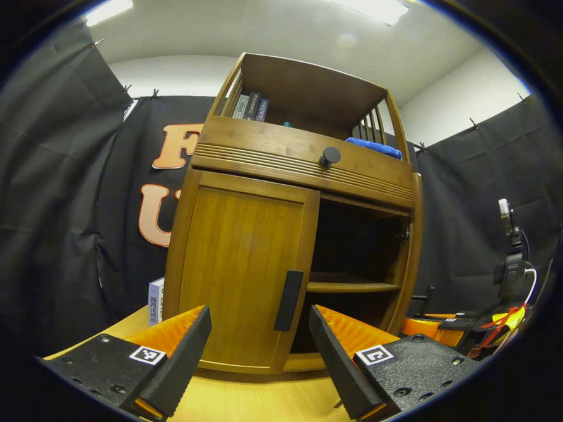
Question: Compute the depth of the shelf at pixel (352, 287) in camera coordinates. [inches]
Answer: 16

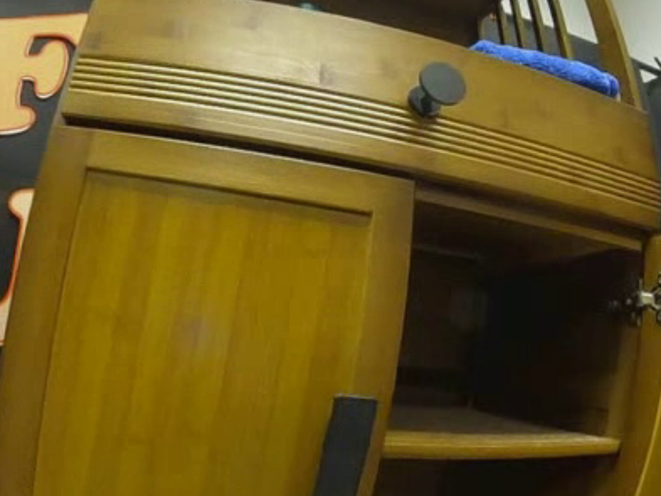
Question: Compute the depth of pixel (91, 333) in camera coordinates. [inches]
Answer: 12

